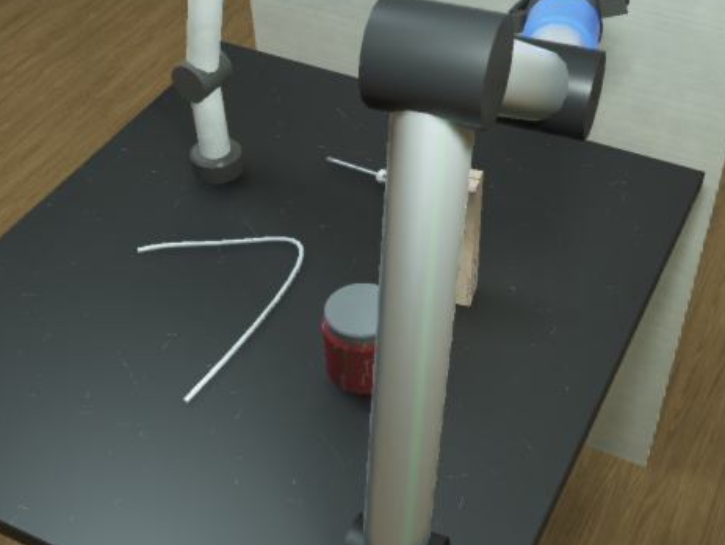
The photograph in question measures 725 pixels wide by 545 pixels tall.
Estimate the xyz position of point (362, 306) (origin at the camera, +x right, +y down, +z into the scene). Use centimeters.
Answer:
(0.0, 3.6, 112.7)

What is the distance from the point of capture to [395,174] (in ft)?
2.227

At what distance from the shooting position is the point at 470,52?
0.613 meters

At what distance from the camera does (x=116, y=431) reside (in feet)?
3.735

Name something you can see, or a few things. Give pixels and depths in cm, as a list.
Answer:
- jar (351,337): 109.9 cm

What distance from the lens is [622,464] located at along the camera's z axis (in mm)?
2053

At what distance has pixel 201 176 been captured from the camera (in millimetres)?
1429

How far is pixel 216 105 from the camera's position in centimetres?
136.9

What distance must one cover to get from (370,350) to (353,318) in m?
0.038

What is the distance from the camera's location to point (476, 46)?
613 millimetres

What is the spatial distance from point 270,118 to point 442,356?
2.828 ft

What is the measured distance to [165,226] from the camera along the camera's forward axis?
4.521 ft

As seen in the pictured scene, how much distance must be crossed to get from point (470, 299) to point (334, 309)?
0.200m

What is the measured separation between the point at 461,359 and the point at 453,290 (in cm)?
47.8

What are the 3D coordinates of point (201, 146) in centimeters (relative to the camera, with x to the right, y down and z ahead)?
(-21.3, -16.7, 141.5)
